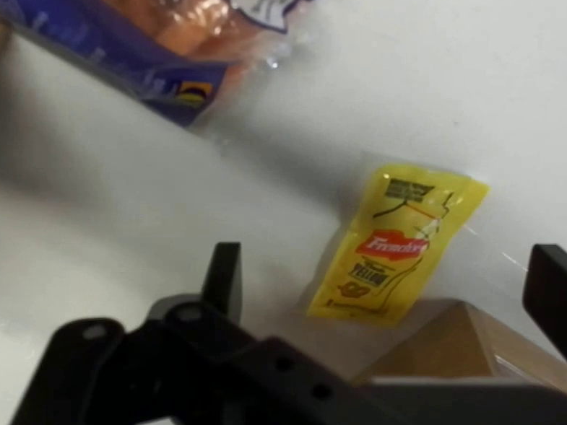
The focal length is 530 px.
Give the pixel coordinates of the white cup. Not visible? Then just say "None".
None

From the camera's point of view, is the spot at column 349, row 335 or the spot at column 188, row 241 farther away?
The spot at column 349, row 335

yellow sachet visible? True or false?
True

